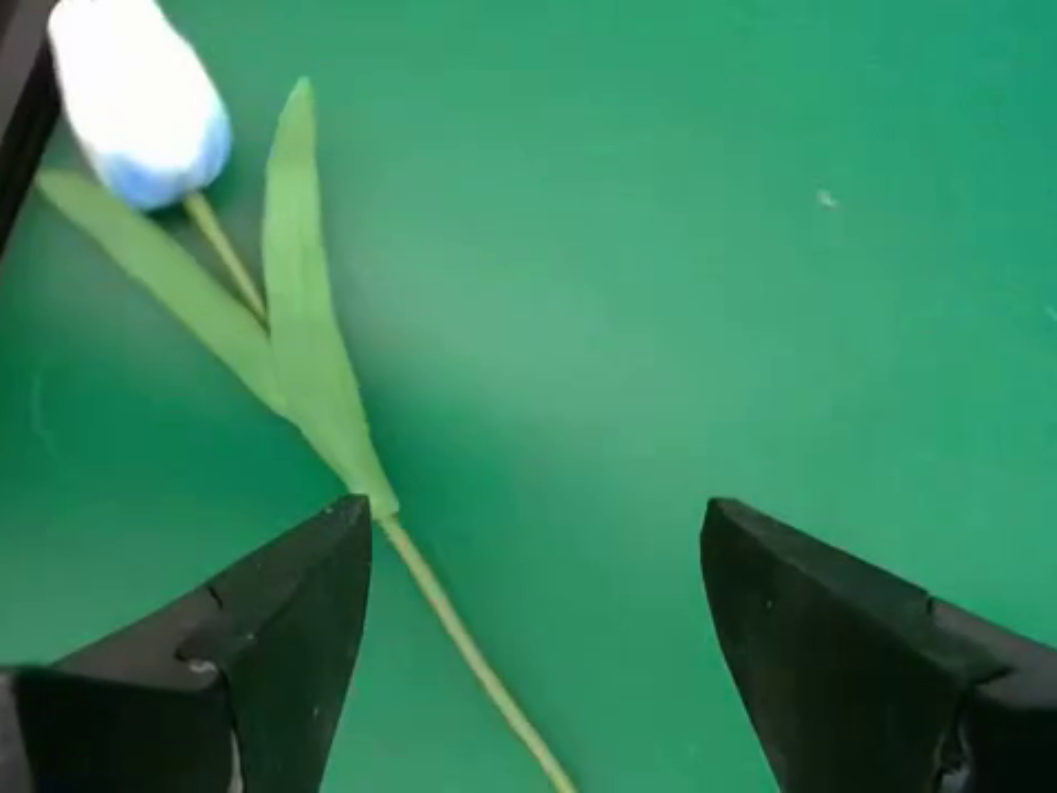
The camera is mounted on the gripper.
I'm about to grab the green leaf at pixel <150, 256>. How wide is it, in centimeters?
About 1.5 centimeters
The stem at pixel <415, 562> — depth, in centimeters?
About 22.2 centimeters
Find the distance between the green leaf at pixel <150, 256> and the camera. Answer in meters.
About 0.206 meters
